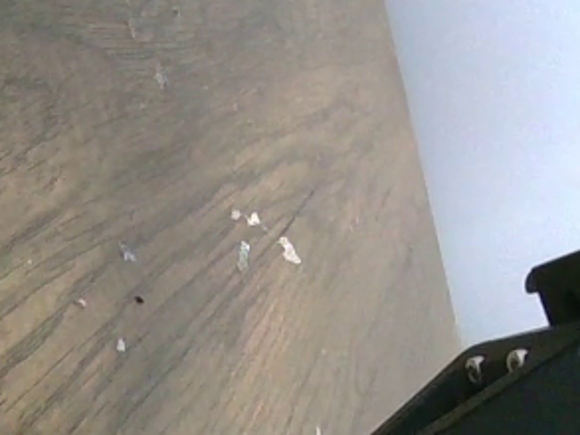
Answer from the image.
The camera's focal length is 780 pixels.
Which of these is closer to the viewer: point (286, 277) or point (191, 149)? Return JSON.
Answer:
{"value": "point (191, 149)"}
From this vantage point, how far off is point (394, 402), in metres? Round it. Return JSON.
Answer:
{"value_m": 0.43}
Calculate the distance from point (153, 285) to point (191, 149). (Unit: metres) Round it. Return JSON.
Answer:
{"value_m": 0.06}
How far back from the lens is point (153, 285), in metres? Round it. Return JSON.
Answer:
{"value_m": 0.20}
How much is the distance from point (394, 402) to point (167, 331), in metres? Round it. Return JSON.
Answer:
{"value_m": 0.26}
